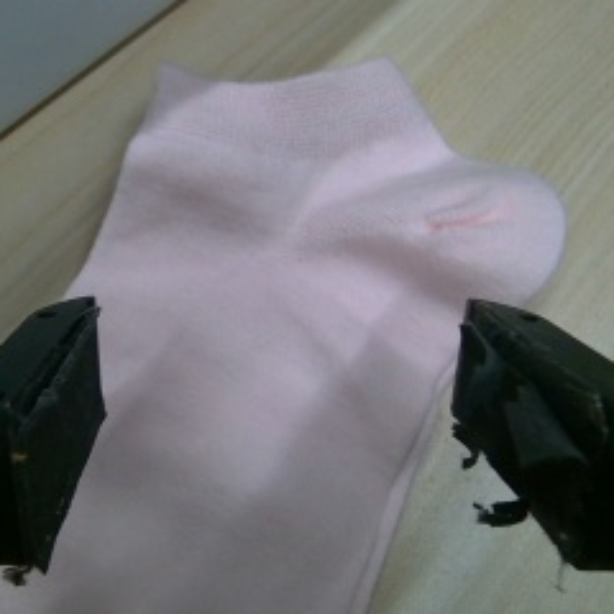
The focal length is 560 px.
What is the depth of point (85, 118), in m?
0.145
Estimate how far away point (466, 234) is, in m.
0.141
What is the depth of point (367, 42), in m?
0.160
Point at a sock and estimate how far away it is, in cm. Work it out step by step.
Location: (308, 236)
Edges: (70, 289), (423, 433)
Size in the image = sqrt((423 - 70)^2 + (433 - 289)^2) = 381 px
True size: about 8.7 cm
Distance from the camera = focal length * true size / size in the image = 560 * 8.7 / 381 = 12.8 cm
